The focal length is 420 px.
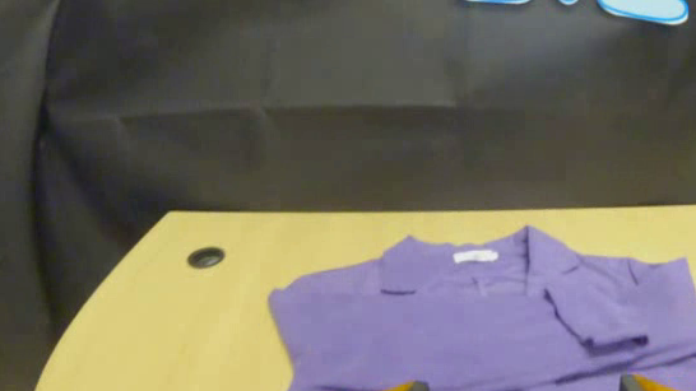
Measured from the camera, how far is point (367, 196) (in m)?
0.72

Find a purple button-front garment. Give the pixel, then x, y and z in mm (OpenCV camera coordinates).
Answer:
(525,345), at (150, 158, 321)

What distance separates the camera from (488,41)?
1.835ft

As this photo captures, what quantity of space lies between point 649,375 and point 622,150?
490mm

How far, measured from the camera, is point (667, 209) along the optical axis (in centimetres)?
59.3

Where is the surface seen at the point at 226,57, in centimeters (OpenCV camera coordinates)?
(-24.3, -26.7, 68.6)

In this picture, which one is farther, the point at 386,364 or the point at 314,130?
the point at 314,130

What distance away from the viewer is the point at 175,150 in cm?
78.2

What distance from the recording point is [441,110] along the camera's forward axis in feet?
2.05

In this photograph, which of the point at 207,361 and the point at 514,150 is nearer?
the point at 207,361

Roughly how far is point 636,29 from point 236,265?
0.74 metres

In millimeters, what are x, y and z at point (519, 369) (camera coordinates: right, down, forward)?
(132, 171, 294)

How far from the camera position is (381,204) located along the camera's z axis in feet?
2.37

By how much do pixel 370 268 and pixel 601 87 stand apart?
48.3cm

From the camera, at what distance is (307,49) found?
0.64m

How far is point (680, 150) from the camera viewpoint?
0.56 m

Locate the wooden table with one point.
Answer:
(142, 345)

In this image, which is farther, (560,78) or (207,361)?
(560,78)

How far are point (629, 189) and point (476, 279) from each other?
1.367 feet
